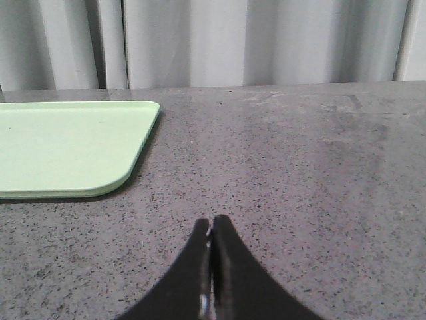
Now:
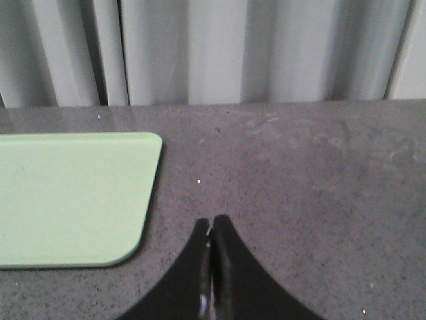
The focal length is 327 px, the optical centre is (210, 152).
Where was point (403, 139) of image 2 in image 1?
[418, 105]
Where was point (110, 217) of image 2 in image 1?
[97, 162]
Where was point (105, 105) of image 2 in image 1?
[104, 88]
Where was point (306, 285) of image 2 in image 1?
[321, 213]
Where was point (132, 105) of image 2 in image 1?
[131, 88]
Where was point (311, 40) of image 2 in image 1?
[314, 17]
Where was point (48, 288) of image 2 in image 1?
[18, 217]
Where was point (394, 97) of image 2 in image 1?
[403, 79]
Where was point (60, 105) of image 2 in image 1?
[58, 89]
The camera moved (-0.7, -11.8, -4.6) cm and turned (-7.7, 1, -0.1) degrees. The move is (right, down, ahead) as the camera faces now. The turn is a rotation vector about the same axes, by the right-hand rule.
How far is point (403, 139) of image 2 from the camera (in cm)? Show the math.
Same point in image 1: (418, 105)
Lens distortion: small
Without the rotation = (418, 105) rotated by (7.7, -1, 0.1) degrees = (416, 60)
Disparity in y = 60 - 139 = -79 px
Pixels from centre = 60 - 152 = -92 px
Depth = (focal length * move down - pixels from centre * move ahead) / disparity = (327 * (-11.8) - (-92) * (-4.6)) / (-79) = (-3858.6 - 423.2) / (-79) = -4281.8 / (-79) = 54.2 cm
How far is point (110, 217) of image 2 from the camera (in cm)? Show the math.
Same point in image 1: (97, 162)
Lens distortion: small
Without the rotation = (97, 162) rotated by (7.7, -1, 0.1) degrees = (90, 118)
Disparity in y = 118 - 217 = -99 px
Pixels from centre = 118 - 152 = -34 px
Depth = (focal length * move down - pixels from centre * move ahead) / disparity = (327 * (-11.8) - (-34) * (-4.6)) / (-99) = (-3858.6 - 156.4) / (-99) = -4015 / (-99) = 40.6 cm
